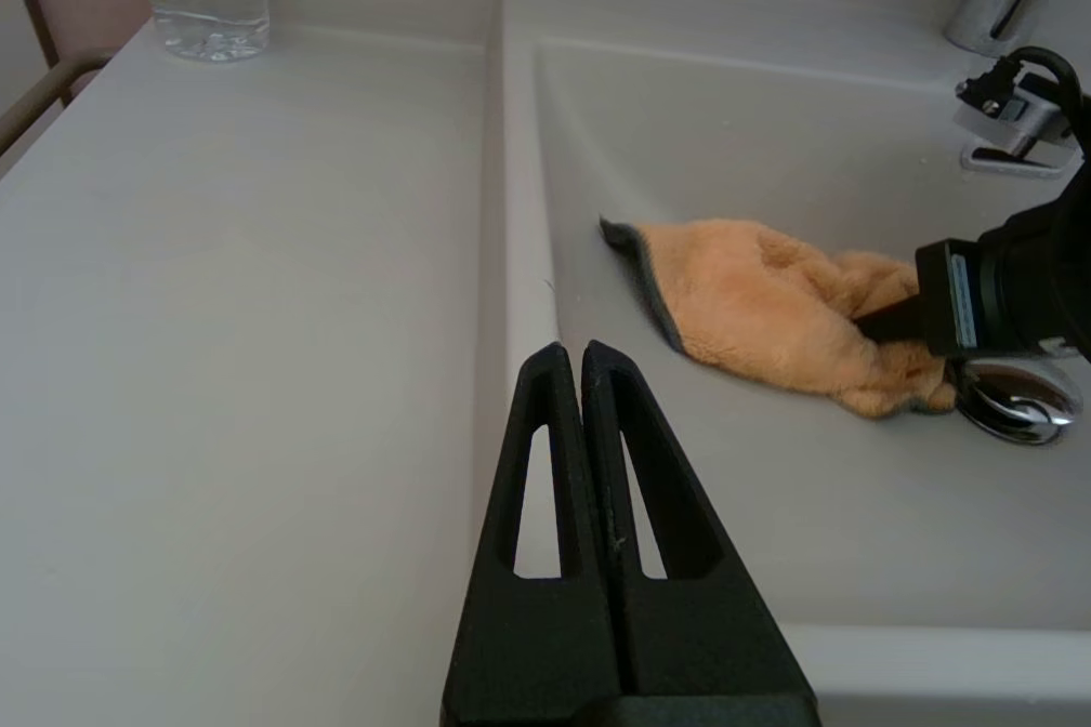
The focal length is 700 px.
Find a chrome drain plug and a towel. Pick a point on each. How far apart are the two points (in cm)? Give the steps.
Chrome drain plug: pixel (1015, 394), depth ≈ 37.8 cm
Towel: pixel (761, 303), depth ≈ 34.2 cm
Gap in the image plane ≈ 15.9 cm
Depth gap = 37.8 - 34.2 = 3.6 cm
Total distance = sqrt(gap in the image plane^2 + depth gap^2) = sqrt(15.9^2 + 3.6^2) = 16.3 cm
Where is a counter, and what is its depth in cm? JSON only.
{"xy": [144, 379], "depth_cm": 25.4}
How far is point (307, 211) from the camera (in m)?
0.332
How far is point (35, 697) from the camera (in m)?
0.179
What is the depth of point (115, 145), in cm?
34.8
